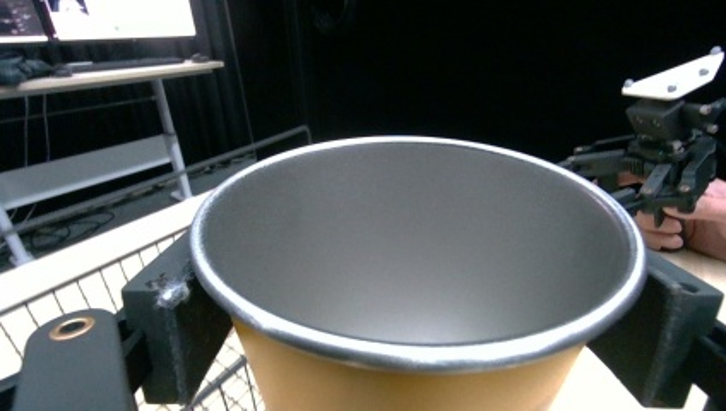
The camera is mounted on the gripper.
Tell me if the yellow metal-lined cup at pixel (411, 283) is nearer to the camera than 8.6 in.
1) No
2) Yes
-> 2)
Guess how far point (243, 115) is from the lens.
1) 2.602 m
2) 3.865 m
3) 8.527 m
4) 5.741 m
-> 1)
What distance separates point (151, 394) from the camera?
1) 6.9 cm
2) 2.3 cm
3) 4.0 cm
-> 1)
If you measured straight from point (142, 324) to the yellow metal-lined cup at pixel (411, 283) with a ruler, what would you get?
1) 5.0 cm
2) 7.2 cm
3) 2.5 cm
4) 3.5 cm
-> 2)
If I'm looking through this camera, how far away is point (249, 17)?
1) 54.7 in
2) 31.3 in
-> 1)
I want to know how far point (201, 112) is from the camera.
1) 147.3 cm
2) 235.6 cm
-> 2)
